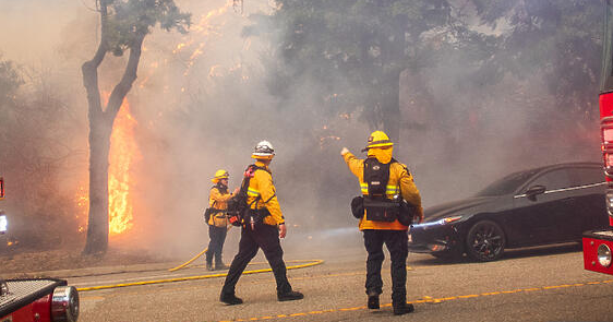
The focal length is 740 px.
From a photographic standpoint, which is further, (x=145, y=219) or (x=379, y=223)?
(x=145, y=219)

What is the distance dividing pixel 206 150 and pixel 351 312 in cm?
1885

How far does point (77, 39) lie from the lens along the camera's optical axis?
109ft

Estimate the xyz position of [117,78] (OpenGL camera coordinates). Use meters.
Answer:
(-8.18, 3.59, -31.71)

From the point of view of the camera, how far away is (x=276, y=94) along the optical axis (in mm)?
21929

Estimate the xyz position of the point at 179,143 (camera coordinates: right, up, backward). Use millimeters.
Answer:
(-4463, 634, -25989)

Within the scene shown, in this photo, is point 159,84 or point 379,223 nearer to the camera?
point 379,223

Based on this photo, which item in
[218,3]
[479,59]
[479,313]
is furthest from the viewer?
[218,3]

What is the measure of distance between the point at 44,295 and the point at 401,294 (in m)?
3.58

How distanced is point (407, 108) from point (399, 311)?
18817 millimetres

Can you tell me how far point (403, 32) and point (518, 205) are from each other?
29.5 feet

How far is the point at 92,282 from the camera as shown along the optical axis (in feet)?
39.8

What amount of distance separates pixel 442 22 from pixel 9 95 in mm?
18974

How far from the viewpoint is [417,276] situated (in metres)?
9.91

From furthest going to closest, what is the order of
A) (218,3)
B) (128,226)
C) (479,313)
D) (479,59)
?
(218,3) → (128,226) → (479,59) → (479,313)

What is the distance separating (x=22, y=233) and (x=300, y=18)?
1115cm

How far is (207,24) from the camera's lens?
30957 millimetres

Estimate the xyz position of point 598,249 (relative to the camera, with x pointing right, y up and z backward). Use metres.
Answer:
(2.19, -0.65, -5.70)

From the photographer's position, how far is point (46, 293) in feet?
15.9

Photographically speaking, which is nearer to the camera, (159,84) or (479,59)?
(479,59)

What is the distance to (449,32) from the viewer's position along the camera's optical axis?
67.0 ft

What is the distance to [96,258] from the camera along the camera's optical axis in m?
18.4

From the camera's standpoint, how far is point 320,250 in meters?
17.2
